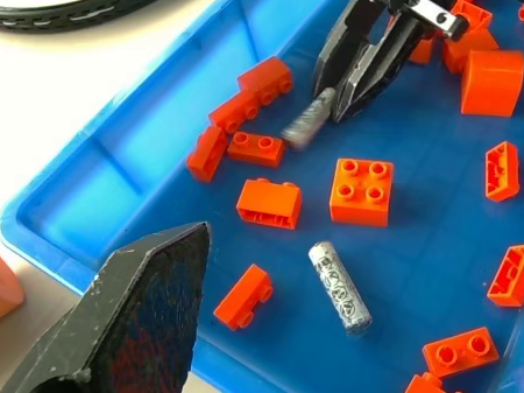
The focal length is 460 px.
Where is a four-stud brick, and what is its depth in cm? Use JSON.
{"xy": [361, 191], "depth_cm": 23.5}
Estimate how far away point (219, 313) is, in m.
0.212
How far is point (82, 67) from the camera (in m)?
0.330
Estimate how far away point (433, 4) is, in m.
0.228
